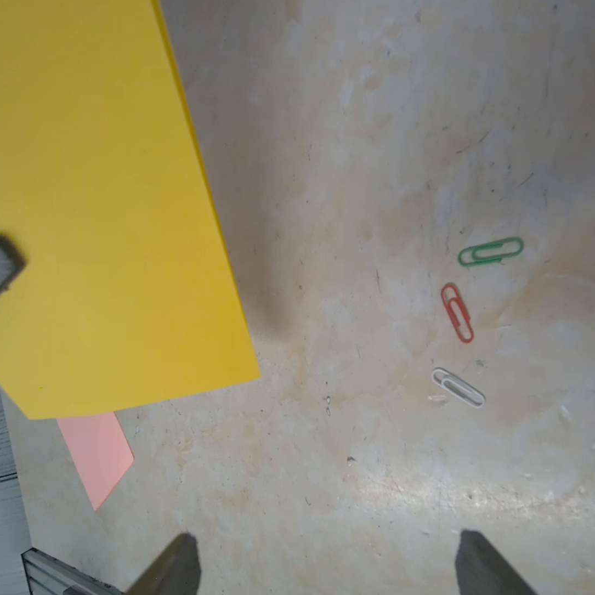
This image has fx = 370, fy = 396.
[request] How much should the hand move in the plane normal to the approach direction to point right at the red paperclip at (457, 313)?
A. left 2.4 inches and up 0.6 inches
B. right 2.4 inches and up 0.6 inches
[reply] B
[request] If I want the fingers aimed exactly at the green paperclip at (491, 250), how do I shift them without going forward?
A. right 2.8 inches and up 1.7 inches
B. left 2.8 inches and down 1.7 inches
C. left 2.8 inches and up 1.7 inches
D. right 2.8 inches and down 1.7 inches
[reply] A
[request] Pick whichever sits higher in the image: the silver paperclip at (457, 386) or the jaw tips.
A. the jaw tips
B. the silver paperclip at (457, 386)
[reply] B
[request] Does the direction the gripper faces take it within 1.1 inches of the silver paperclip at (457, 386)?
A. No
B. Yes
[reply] A
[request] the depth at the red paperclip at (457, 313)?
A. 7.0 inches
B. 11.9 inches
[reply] A
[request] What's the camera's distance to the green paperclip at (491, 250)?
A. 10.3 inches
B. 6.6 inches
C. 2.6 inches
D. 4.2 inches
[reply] B
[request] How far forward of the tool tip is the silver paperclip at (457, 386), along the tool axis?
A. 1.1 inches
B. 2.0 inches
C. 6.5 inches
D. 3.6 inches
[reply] D
